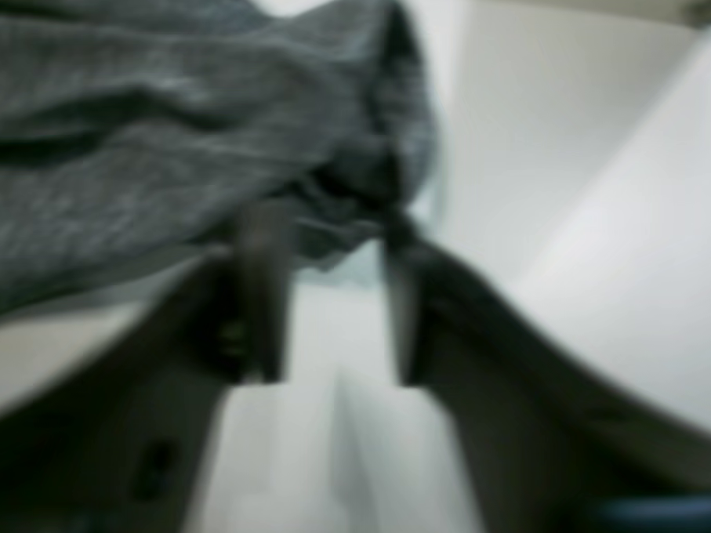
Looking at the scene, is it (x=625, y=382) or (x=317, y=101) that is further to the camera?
(x=625, y=382)

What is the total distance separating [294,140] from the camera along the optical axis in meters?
0.148

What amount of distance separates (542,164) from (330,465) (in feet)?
0.626

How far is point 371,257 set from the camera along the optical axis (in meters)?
0.200

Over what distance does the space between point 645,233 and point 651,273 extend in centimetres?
2.4

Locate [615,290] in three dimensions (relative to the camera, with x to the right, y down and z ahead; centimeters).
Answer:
(14.8, 1.4, 25.1)

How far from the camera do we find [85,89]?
135mm

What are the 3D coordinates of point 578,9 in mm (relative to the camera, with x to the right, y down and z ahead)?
(132, -154, 261)

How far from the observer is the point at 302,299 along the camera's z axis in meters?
0.187

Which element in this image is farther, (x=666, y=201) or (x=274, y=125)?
(x=666, y=201)

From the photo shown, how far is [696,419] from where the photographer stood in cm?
26.5

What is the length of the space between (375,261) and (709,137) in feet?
0.843

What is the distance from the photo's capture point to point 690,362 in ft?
0.876

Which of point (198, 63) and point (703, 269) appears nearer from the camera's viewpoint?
point (198, 63)

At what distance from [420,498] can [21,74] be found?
22.6 cm

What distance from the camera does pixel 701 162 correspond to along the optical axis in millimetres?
287

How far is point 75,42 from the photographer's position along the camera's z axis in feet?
0.446

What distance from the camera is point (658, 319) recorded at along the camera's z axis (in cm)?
26.1

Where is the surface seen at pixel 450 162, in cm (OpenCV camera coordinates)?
(4.8, -5.3, 22.0)

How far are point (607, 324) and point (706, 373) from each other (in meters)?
0.084

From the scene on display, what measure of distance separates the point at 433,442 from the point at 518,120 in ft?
0.570
